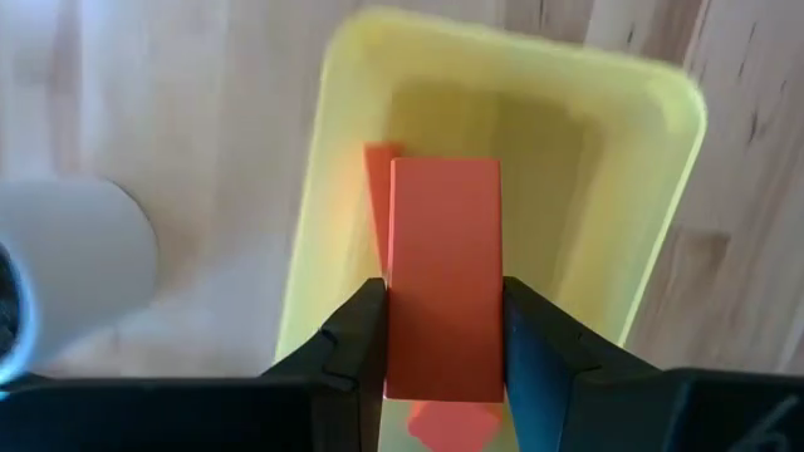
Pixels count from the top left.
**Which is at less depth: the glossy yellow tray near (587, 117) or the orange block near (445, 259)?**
the orange block

